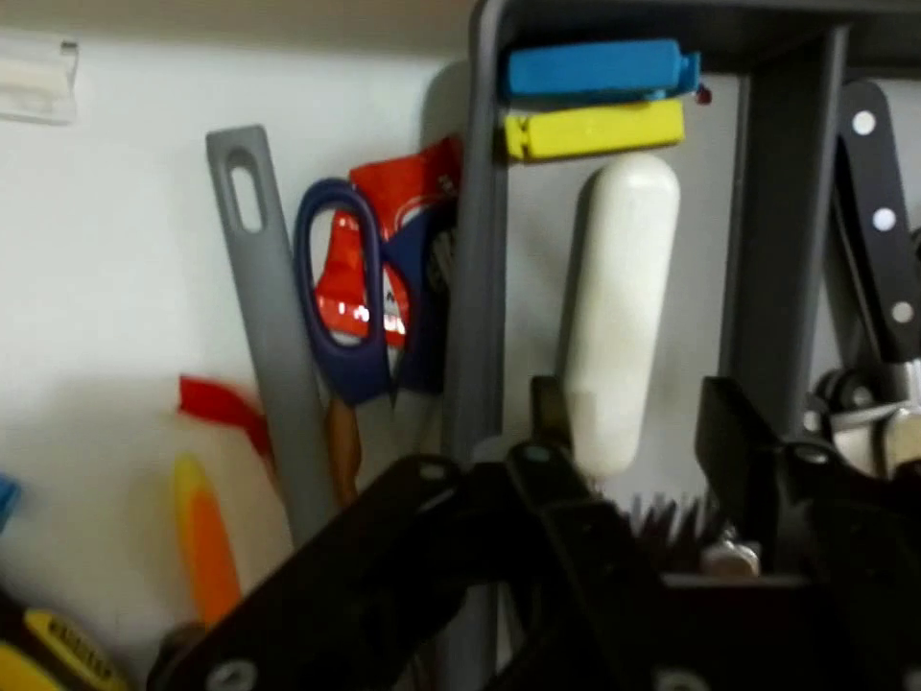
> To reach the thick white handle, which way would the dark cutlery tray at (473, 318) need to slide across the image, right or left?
right
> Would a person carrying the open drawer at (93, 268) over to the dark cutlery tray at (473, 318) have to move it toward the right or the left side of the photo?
right
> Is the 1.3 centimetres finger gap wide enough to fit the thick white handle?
nope
